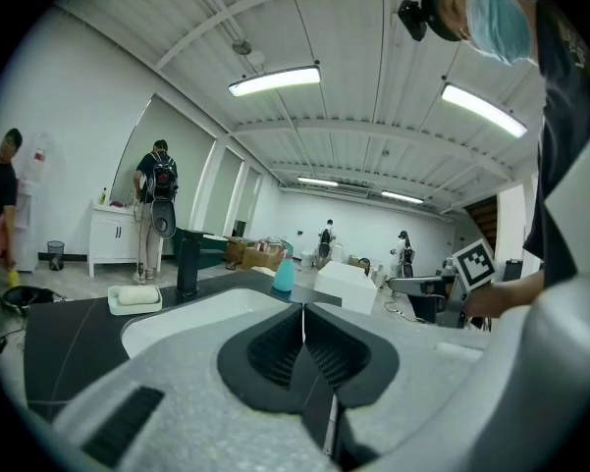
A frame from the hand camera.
Q: Which is the more faraway one, the point at (334, 156) or the point at (323, 271)?
A: That's the point at (334, 156).
Q: Say whether the point at (200, 177) is located less than 5 m from the camera that shot this. True or false?
A: True.
Q: How far would I have to move to get from the point at (334, 156) to the point at (323, 271) in a straight line?
A: Close to 2.68 m.
Q: Relative to the camera, is the point at (312, 151) nearer than the point at (375, 146)? True or false?
A: False.
Q: Give me the depth of the point at (396, 133).
A: It's about 1.69 m away.
